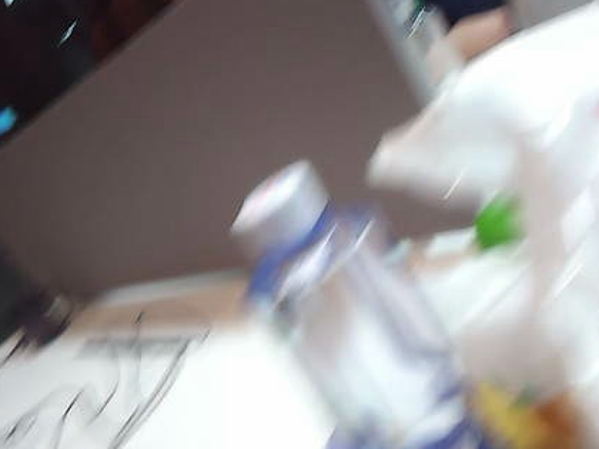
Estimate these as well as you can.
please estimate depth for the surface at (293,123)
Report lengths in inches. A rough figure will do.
The surface at (293,123) sits about 25 in away.
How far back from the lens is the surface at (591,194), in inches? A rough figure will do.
Somewhere near 9 in.
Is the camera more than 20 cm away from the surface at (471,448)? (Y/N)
Y
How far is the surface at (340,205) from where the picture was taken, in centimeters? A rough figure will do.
Somewhere near 67 cm.
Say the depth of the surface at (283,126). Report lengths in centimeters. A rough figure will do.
That's 65 cm.
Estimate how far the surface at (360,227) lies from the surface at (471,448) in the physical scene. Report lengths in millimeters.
That's roughly 111 mm.
